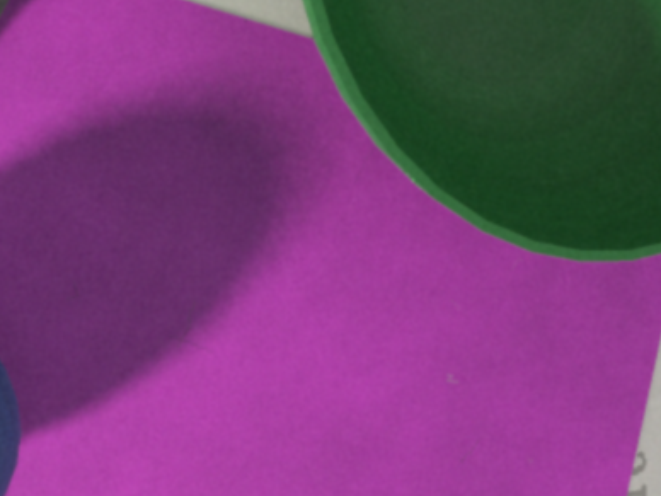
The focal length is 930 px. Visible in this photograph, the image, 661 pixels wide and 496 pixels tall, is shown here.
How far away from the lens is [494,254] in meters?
0.316

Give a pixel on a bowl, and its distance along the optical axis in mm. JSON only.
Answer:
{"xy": [585, 2], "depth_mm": 315}

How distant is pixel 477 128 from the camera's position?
295 millimetres

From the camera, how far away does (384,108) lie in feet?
0.875

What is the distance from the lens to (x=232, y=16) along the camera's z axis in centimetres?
27.3

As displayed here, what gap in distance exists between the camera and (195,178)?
27.4 centimetres

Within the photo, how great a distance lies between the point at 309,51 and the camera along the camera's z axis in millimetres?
283

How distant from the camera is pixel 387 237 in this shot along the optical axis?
30.0 centimetres

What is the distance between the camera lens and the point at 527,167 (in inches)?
11.50
